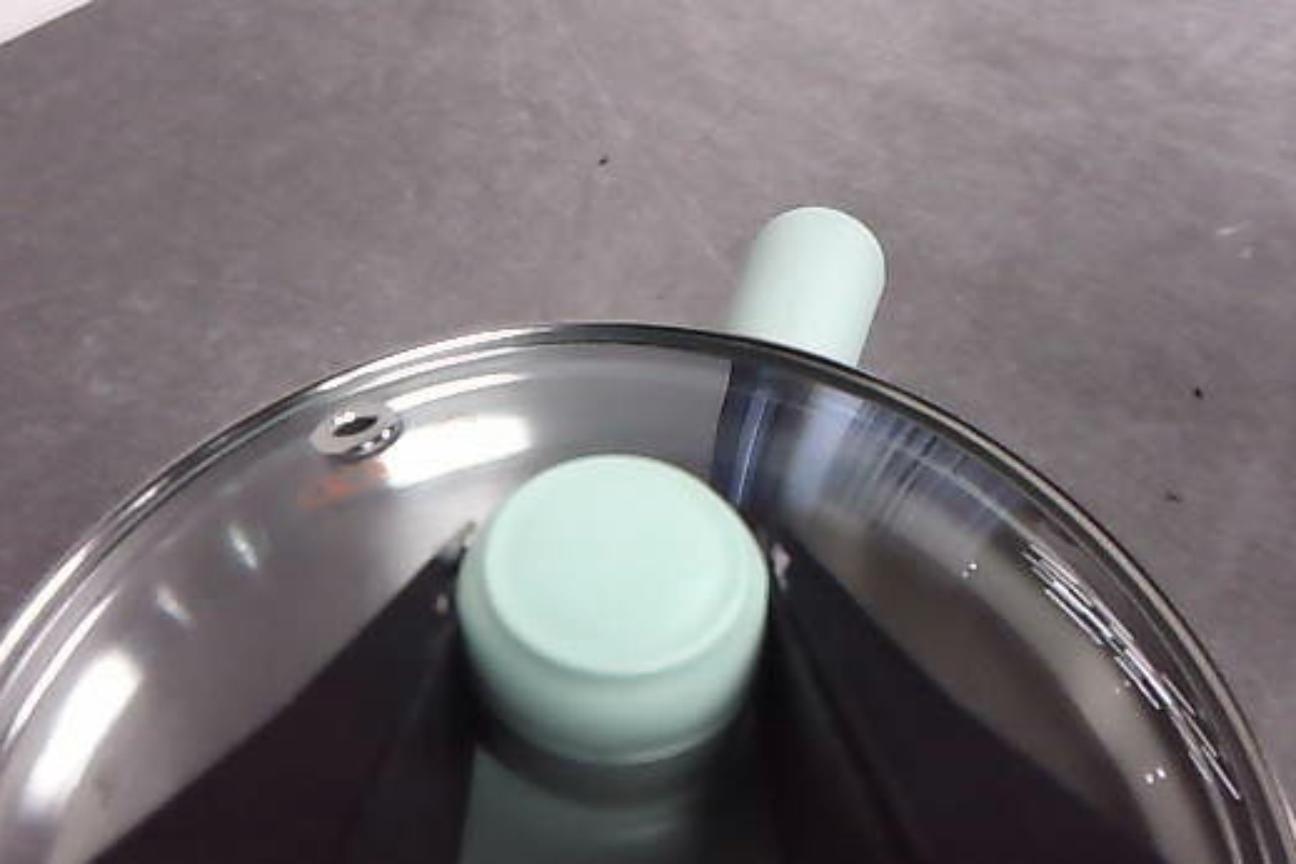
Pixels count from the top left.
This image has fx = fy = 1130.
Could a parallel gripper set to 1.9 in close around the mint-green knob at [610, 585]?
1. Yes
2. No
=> 1
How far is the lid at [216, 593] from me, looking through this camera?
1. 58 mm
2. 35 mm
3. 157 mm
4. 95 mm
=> 3
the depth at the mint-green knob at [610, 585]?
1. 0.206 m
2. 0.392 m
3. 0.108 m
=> 3
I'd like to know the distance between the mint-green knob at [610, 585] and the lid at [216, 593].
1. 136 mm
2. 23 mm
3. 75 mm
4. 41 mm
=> 3
